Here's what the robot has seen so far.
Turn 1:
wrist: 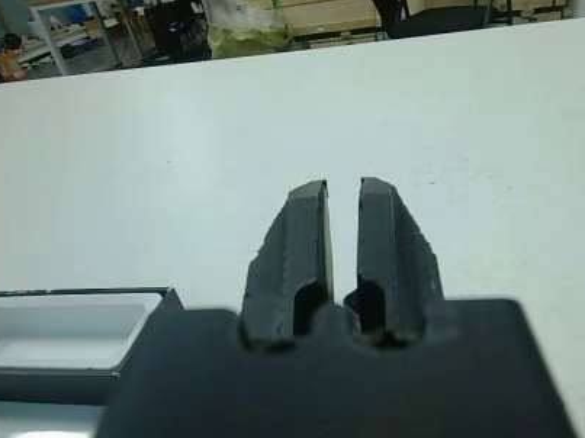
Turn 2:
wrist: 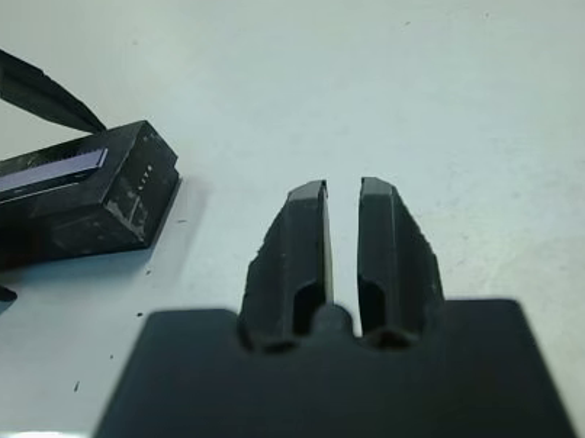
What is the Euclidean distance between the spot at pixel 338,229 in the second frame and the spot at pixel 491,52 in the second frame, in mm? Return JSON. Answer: {"answer_mm": 140}
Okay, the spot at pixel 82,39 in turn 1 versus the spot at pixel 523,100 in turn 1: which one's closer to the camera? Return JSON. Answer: {"answer": "spot at pixel 523,100 in turn 1"}
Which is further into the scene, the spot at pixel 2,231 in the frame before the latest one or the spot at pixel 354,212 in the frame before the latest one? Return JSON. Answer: {"answer": "spot at pixel 2,231 in the frame before the latest one"}
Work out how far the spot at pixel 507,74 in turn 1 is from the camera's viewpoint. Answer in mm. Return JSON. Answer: {"answer_mm": 417}
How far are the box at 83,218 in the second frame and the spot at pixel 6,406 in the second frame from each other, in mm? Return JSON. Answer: {"answer_mm": 76}
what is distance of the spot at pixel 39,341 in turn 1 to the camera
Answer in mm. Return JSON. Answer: {"answer_mm": 235}
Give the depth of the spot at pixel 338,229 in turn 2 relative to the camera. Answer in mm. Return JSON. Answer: {"answer_mm": 175}
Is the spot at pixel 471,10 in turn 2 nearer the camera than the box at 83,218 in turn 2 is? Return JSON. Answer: {"answer": false}
